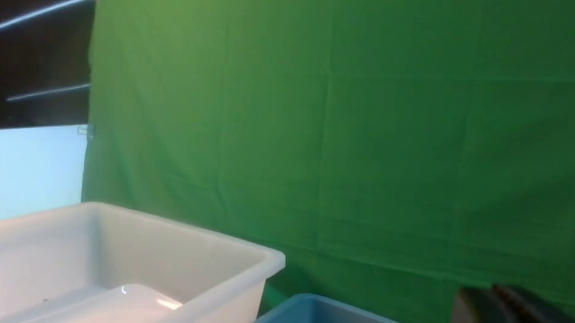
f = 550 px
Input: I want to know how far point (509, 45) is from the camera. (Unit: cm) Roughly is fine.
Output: 64 cm
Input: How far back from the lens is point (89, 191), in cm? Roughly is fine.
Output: 103 cm
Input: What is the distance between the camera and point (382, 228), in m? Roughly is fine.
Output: 0.74 m
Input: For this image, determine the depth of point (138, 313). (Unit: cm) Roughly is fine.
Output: 84 cm
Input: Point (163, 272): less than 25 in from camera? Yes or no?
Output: No
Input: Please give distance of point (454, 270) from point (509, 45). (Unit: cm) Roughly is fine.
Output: 28 cm
